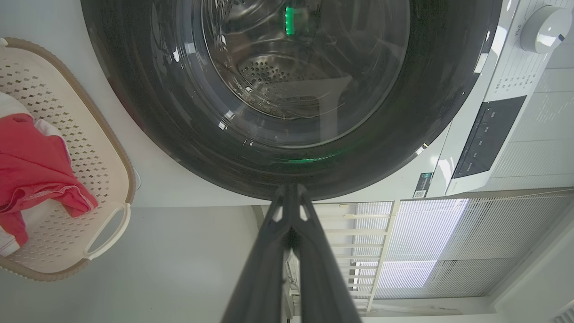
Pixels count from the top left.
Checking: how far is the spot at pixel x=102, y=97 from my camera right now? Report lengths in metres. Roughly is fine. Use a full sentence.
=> The distance between the camera and the spot at pixel x=102, y=97 comes out to 0.37 metres.
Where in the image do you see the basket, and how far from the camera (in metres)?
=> x=117, y=144, 0.40 metres
